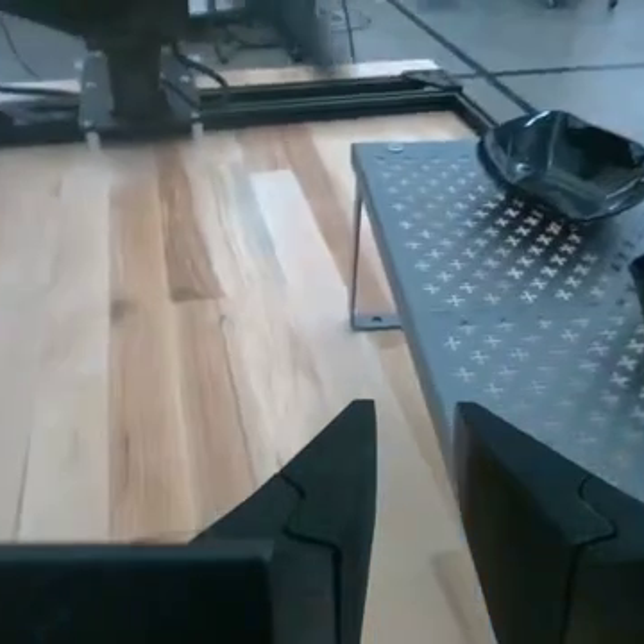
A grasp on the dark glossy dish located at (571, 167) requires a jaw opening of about 8 cm.
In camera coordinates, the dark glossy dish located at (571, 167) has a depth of 30 cm.
